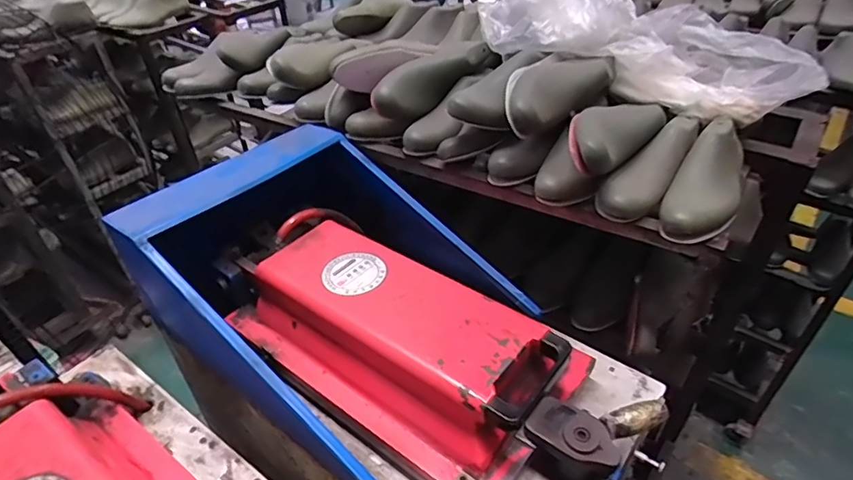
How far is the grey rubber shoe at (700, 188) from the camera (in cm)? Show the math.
Opposite edges: (732, 121), (669, 241)
Actual size across the line of sight: about 19.3 cm
Size in pixels = sqrt((732 - 669)^2 + (241 - 121)^2) = 136 px
Focal length: about 520 px
Distance from the camera = focal length * actual size / size in pixels = 520 * 19.3 / 136 = 73.8 cm
